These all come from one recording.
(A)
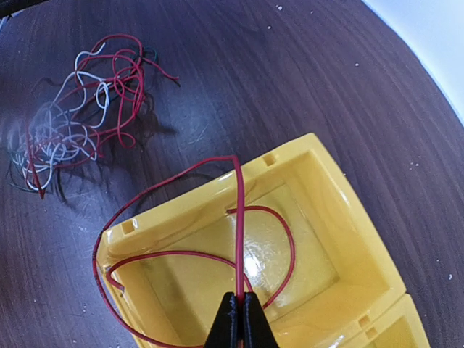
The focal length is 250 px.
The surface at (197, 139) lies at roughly 22.8 centimeters from the camera.
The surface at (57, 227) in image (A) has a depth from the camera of 19.7 centimeters.
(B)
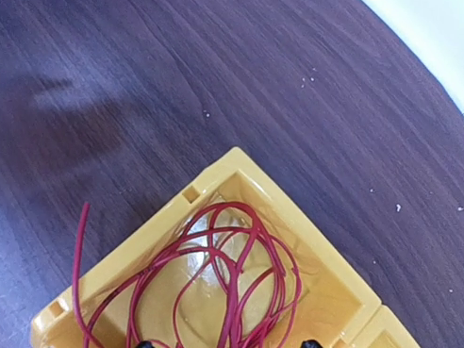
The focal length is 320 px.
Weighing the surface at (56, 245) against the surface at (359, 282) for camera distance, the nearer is the surface at (359, 282).
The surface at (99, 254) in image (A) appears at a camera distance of 14.5 centimeters.
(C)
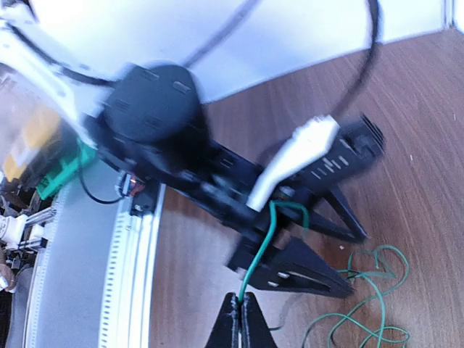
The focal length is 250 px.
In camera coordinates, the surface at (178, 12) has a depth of 41.6 centimeters.
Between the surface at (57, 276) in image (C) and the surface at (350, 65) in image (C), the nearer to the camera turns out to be the surface at (350, 65) in image (C).
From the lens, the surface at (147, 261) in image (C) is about 38.1 centimeters away.
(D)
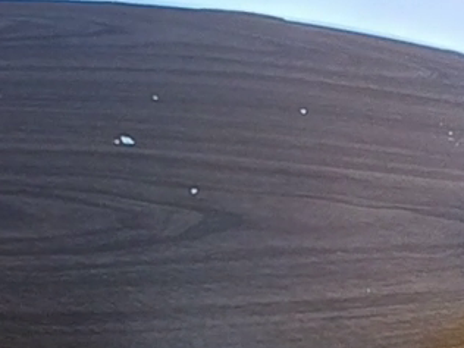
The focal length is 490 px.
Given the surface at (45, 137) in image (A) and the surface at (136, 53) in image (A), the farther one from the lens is the surface at (136, 53) in image (A).
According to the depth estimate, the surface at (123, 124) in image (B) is 23.5 centimeters from the camera.
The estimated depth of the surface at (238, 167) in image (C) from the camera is 19.7 centimeters.
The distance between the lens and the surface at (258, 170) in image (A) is 13.5 centimeters.
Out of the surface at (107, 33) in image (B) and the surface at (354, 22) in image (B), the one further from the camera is the surface at (354, 22) in image (B).
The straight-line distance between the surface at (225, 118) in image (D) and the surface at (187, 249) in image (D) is 11.3 centimeters.
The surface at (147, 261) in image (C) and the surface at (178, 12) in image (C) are 47.6 centimeters apart.
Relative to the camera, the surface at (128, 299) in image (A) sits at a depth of 14.1 centimeters.
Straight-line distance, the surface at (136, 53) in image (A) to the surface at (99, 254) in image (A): 23.8 centimeters.
